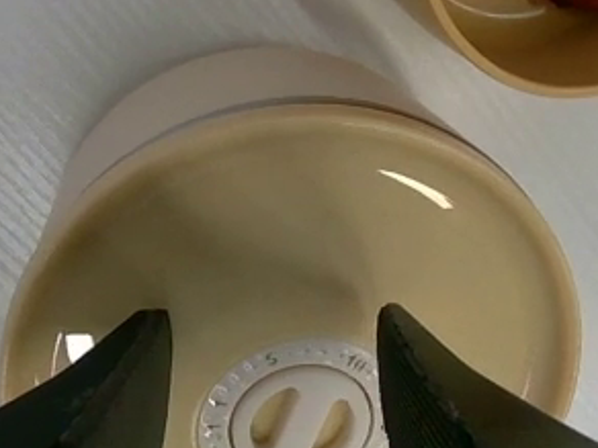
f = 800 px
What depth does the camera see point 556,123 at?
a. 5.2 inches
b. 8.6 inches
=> b
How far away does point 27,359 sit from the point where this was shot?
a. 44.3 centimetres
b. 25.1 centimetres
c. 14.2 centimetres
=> c
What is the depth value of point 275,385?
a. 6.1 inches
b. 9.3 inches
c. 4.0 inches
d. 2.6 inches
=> a
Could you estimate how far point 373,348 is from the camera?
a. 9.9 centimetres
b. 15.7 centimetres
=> b
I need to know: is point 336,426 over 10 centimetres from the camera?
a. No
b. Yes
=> b
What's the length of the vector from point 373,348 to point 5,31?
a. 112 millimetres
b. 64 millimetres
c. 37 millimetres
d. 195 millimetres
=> a
